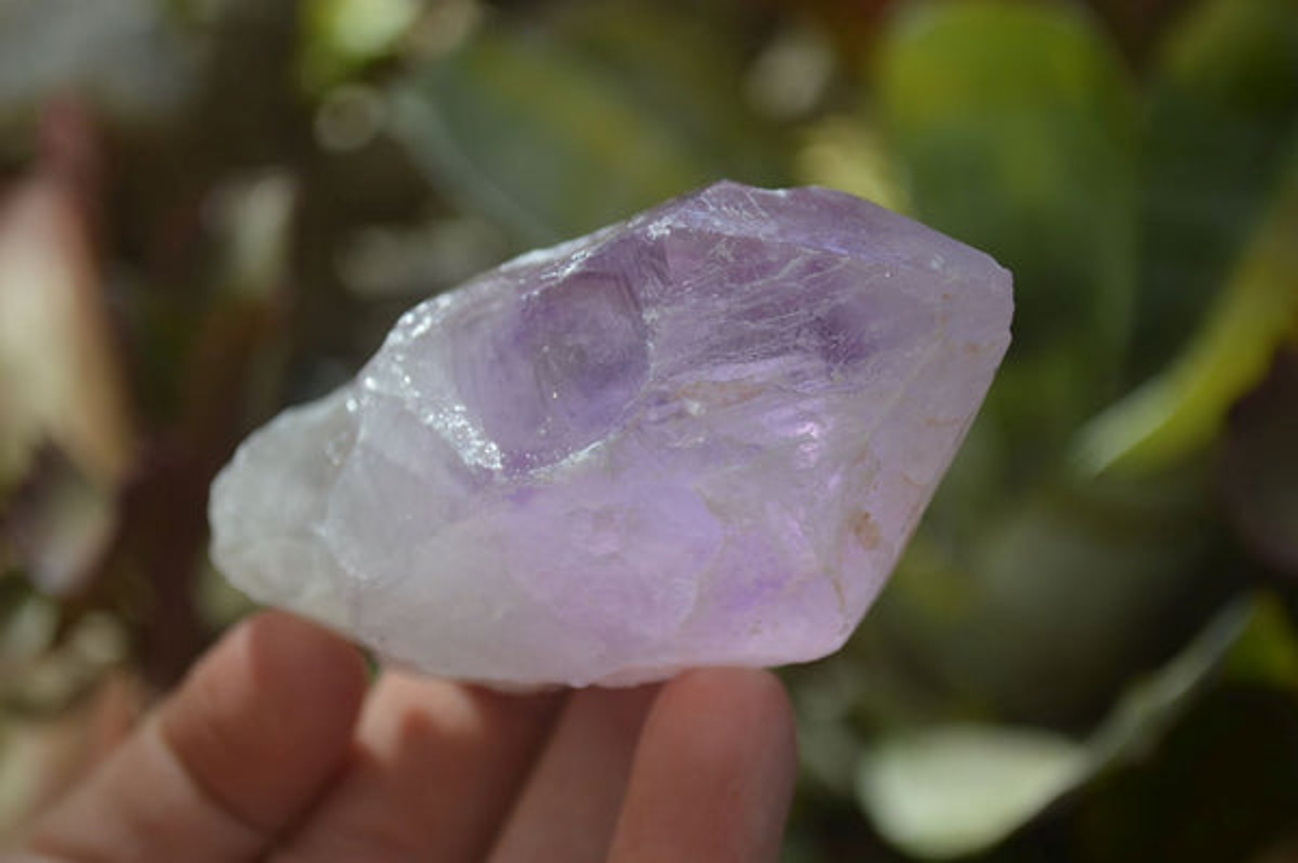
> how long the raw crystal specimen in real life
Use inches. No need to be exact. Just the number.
3
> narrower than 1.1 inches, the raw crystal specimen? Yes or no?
no
